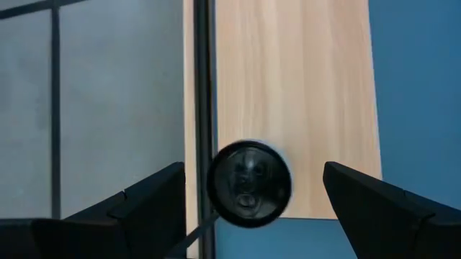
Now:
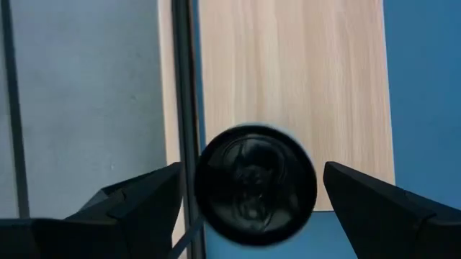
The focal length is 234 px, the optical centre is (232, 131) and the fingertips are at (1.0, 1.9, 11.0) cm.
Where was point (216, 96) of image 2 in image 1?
[228, 115]
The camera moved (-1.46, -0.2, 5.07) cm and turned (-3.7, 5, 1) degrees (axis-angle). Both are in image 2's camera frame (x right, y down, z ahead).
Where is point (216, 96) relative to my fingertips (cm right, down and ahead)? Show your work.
Match in image 1: (228, 115)
Lens distortion: small
Without the rotation = (228, 115) rotated by (3.7, -5, -1) degrees = (207, 100)
Disparity in x = 207 - 216 = -9 px, too small to triangulate
Estimated depth ≈ 26.2 cm
Right of the camera = (x - centre x) · depth / focal length = (216 - 232) · 26.2 / 234 = -1.8 cm
Down from the camera = (y - centre y) · depth / focal length = (96 - 131) · 26.2 / 234 = -3.9 cm
Offset = (right, down, depth) - fingertips = (-1.8, -3.9, 26.2) - (1.0, 1.9, 11.0) = (-2.8, -5.8, 15.2) cm
If I closed now, would that point be between the fingertips? no
